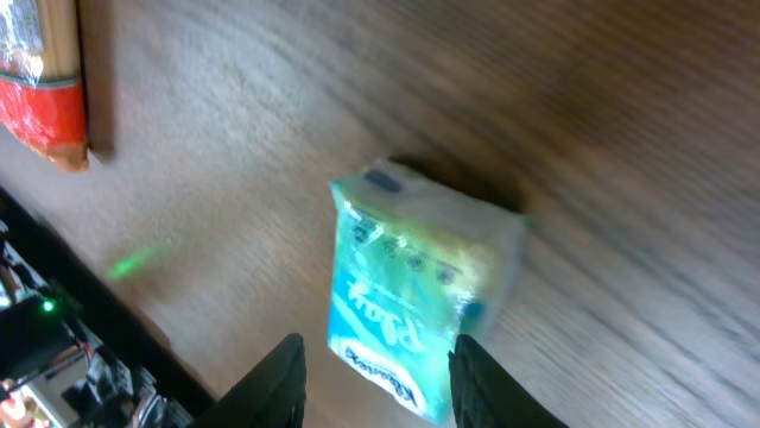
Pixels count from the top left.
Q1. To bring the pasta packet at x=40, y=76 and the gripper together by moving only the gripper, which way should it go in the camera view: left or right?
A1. left

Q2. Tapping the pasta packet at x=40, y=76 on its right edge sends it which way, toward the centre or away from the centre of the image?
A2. away from the centre

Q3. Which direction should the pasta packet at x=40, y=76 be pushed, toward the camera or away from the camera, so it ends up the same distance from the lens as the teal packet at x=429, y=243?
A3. toward the camera

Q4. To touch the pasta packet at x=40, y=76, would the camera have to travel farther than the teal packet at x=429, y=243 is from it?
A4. yes

